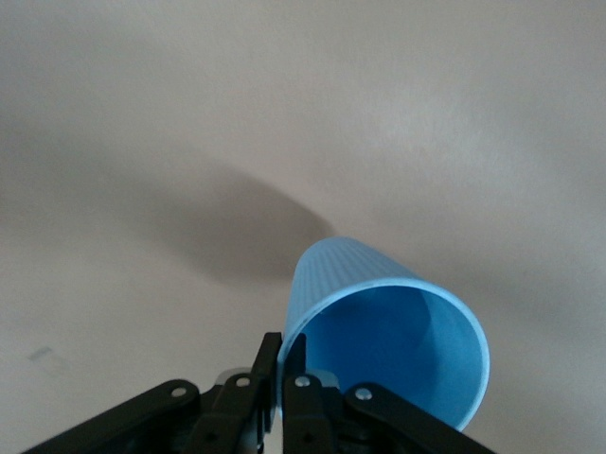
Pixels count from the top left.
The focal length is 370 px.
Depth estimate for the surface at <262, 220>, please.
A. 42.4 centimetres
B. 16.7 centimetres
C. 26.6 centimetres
C.
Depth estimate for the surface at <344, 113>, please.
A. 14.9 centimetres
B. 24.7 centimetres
B.
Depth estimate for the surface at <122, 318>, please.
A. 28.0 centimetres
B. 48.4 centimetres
A.
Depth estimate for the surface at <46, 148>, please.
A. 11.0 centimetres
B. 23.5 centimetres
B.
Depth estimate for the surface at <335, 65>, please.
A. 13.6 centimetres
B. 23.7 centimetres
B.
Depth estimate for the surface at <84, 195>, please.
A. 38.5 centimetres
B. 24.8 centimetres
B.
